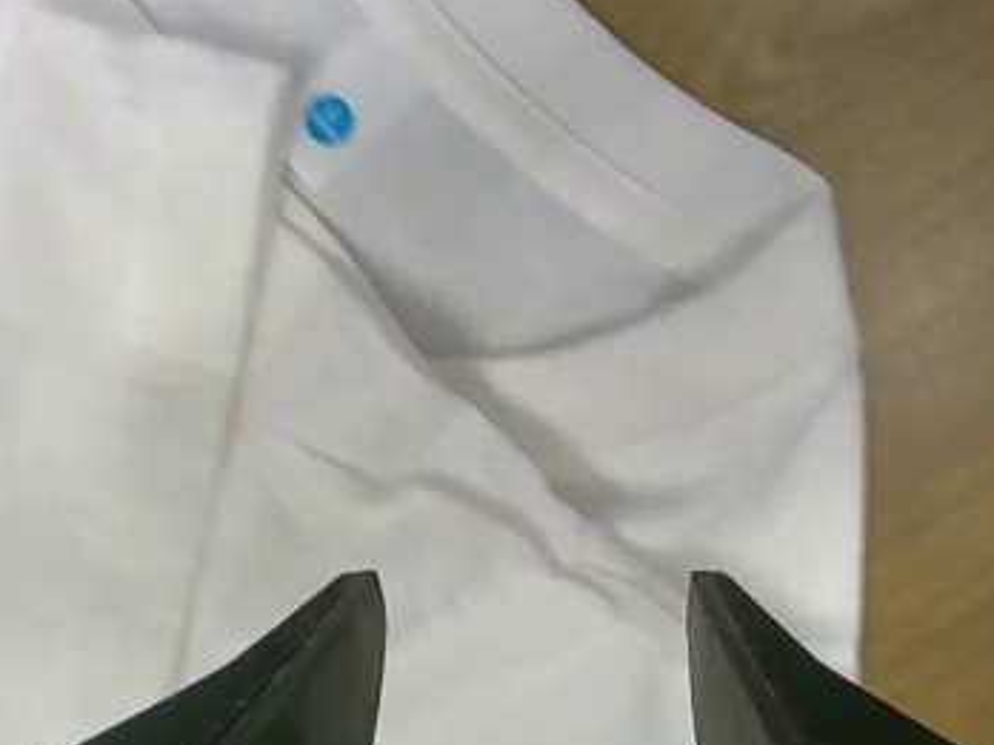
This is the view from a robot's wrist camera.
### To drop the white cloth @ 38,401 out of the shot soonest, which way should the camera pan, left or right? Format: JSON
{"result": "right"}

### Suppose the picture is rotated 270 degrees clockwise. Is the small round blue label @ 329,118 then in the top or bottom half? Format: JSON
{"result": "bottom"}

